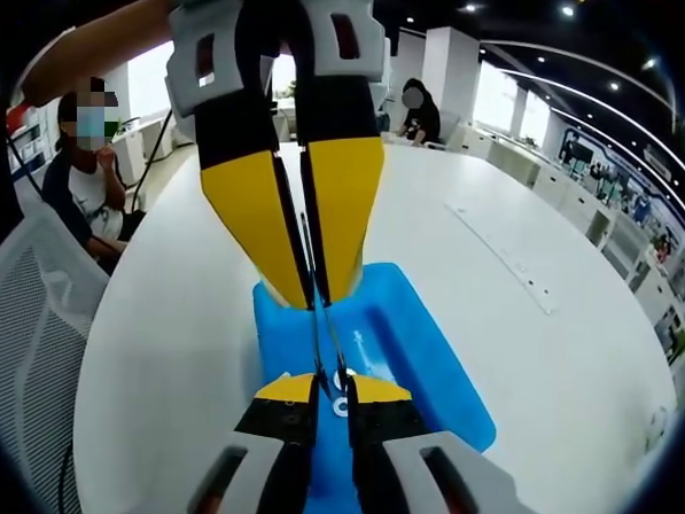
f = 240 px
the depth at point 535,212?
0.527 metres

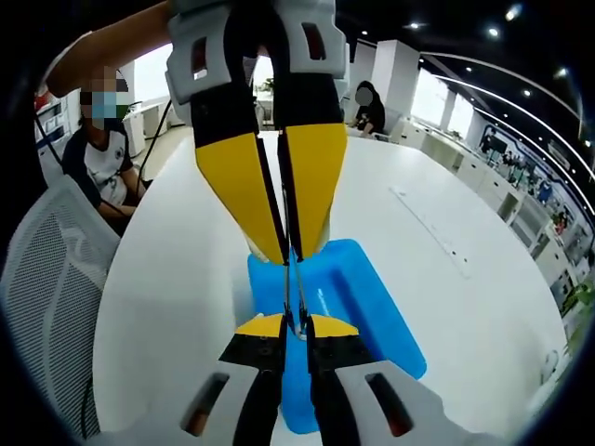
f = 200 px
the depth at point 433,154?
2.318 metres

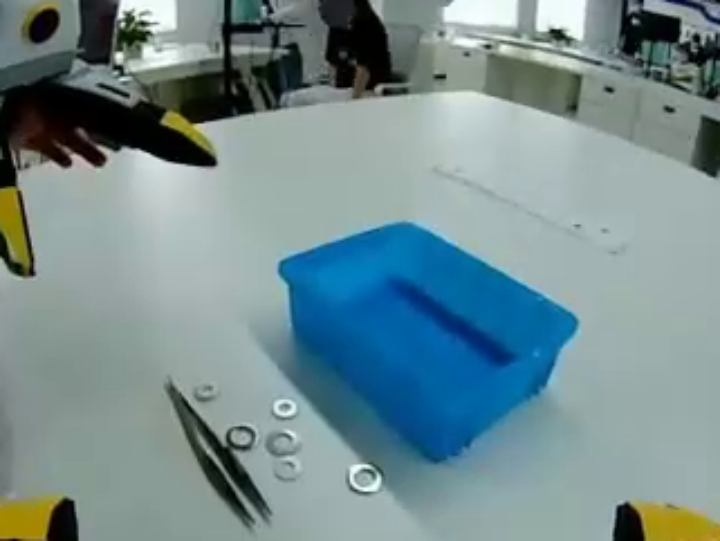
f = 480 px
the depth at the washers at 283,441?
0.252 metres

